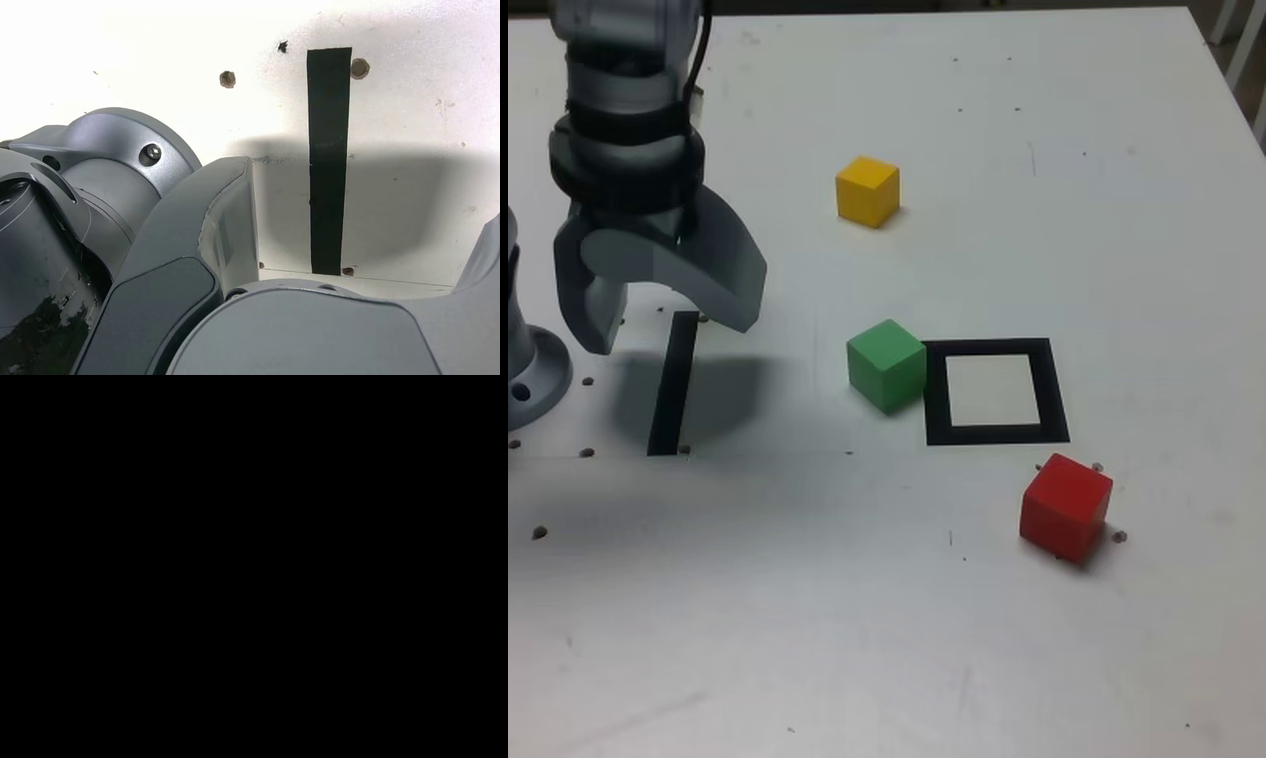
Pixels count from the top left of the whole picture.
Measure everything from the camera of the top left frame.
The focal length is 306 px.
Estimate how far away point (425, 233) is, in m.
0.18
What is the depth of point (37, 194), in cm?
11.3
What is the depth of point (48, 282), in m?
0.12
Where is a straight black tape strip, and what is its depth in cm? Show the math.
Position in the image: (328, 160)
Edge pixels: (310, 160), (346, 161)
Size in pixels = √((346 - 310)² + (161 - 160)²) = 36 px
Real size ≈ 2.0 cm
Depth = focal length × real size / size in pixels = 306 × 2.0 / 36 = 17.0 cm
